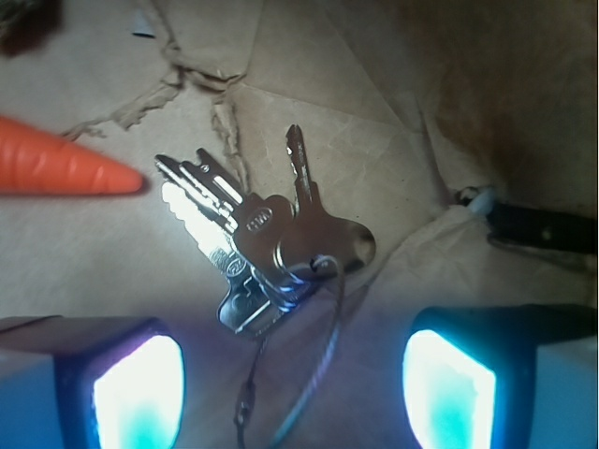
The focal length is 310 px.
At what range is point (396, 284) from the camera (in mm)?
95

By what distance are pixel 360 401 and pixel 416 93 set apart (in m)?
0.10

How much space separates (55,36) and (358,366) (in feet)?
0.46

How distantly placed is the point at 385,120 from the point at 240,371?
0.10 meters

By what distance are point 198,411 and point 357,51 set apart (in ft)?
0.42

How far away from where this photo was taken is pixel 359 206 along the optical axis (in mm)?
104

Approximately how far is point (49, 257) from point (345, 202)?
0.306ft

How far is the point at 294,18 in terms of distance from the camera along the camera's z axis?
10.2cm

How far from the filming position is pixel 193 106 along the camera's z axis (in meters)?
0.10

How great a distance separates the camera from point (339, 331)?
0.10 m

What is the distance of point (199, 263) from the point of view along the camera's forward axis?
9.5 centimetres

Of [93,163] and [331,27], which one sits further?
[331,27]

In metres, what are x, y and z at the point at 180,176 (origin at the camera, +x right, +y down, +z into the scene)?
(-0.032, -0.016, 0.094)

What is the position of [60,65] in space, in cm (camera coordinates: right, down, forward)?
(-7.0, -5.1, 9.0)

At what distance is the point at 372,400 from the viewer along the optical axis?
88 millimetres

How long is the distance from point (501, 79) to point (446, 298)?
0.204 ft

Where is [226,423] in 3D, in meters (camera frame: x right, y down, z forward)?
(-0.018, 0.060, 0.093)

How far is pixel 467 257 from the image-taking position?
85mm

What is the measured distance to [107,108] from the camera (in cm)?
9.2
